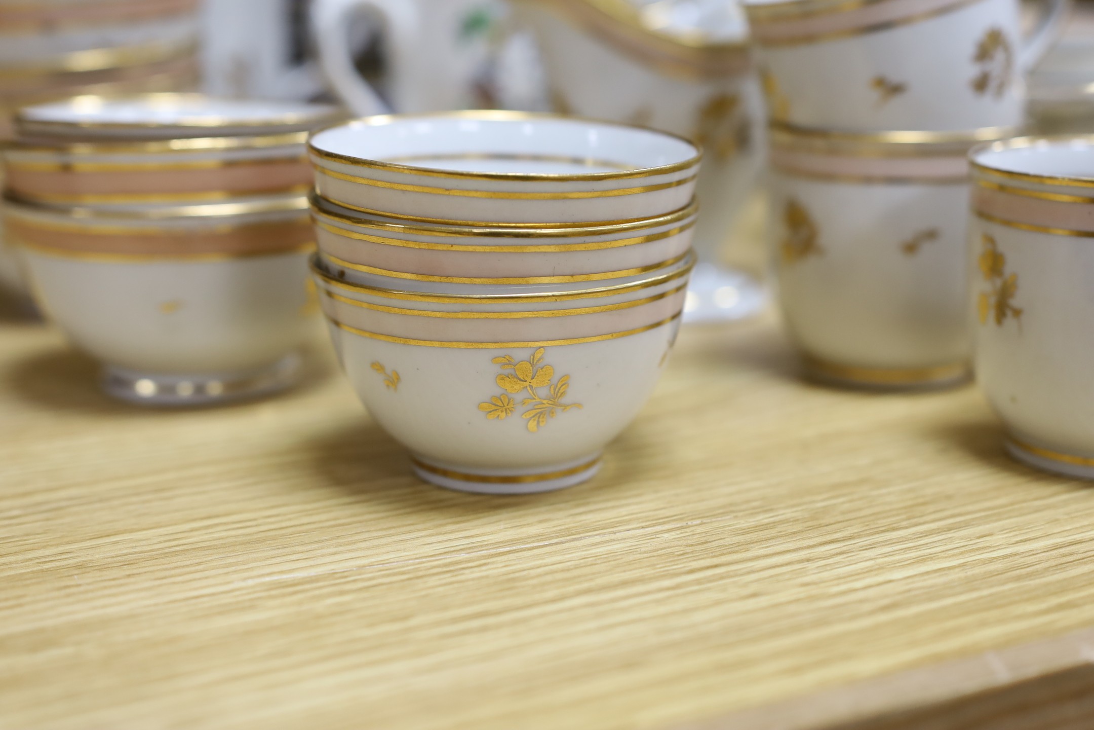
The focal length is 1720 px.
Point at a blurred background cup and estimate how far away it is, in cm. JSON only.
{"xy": [874, 253], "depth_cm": 44.1}
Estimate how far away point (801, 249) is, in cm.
45.5
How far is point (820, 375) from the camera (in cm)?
47.1
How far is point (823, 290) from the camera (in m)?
0.452
